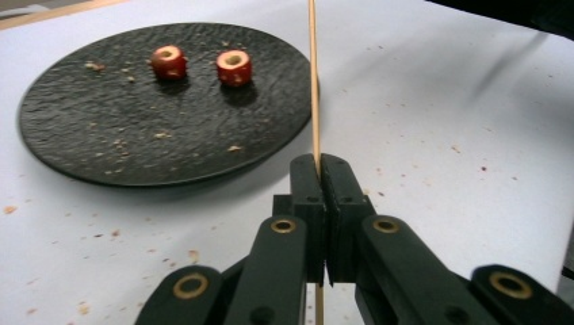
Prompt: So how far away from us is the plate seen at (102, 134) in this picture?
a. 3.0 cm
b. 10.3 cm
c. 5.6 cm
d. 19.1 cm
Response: d

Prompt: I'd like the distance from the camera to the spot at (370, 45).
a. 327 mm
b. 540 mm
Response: a

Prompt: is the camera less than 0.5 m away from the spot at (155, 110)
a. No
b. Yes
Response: b

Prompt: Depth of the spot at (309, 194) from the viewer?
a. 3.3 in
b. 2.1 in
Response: a

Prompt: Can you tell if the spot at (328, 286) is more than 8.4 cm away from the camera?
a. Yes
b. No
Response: a

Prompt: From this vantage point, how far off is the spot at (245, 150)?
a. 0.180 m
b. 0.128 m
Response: a

